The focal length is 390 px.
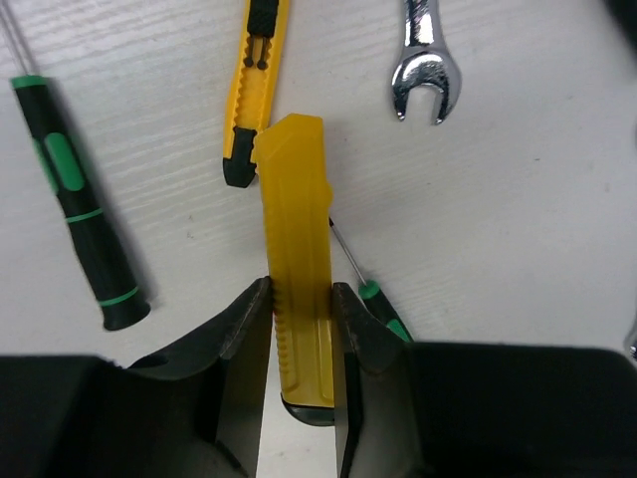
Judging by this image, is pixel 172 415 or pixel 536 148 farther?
pixel 536 148

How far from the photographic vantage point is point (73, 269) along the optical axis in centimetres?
16.2

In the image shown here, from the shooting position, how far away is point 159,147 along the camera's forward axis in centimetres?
14.8

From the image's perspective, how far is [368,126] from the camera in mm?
156

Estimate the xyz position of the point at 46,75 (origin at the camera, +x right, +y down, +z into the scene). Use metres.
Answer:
(-0.094, -0.059, 0.134)

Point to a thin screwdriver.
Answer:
[383,314]

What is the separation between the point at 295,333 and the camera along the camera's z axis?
147mm

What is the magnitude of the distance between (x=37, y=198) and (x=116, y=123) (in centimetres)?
4.4

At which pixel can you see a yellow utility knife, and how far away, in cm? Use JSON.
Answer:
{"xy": [296, 229], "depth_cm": 13.2}

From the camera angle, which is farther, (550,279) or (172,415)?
(550,279)

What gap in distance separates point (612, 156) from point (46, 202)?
0.243 meters

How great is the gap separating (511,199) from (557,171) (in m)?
0.024

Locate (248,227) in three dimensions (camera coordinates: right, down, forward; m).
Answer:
(-0.028, -0.008, 0.165)

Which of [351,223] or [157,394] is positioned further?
[351,223]

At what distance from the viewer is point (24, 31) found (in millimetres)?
129

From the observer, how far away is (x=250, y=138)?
0.144 meters

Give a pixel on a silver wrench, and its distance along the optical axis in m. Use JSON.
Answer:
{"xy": [423, 60], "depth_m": 0.148}

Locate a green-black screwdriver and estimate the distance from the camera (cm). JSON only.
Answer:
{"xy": [75, 199], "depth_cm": 14.1}

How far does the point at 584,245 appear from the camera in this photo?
191mm

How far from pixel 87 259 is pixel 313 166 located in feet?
0.311

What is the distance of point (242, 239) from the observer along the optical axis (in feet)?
0.547
